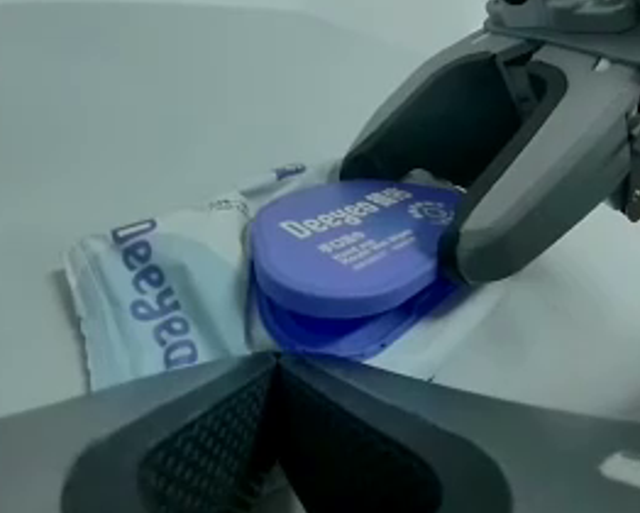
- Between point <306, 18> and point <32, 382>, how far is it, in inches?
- It comes to 37.9in.
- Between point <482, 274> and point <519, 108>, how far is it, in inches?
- It comes to 4.2in.
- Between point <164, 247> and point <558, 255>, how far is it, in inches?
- It comes to 9.8in.
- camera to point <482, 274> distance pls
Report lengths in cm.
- It's 11.2cm away.
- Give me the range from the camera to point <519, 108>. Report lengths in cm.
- Looks like 16.6cm.
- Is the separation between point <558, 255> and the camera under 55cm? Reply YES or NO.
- YES
